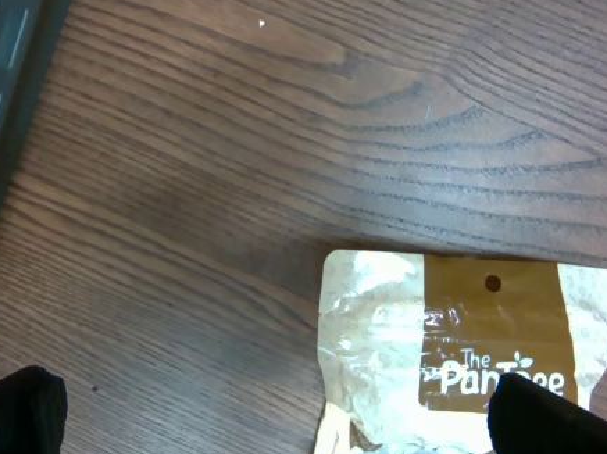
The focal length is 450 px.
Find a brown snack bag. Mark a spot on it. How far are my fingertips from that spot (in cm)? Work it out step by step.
Where the fingertips would meet: pixel (266, 394), depth: about 9.5 cm
Brown snack bag: pixel (438, 322), depth: about 18.8 cm
Forward = object depth - fingertip depth = 18.8 - 9.5 = 9.3 cm
Right of the fingertips: about 7.1 cm
Down from the fingertips: about 0.3 cm
Total distance = sqrt(forward^2 + right^2 + down^2) = sqrt(9.3^2 + 7.1^2 + 0.3^2) = 11.7 cm
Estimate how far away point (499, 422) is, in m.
0.091
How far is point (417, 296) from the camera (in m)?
0.189
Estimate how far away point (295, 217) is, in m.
0.233
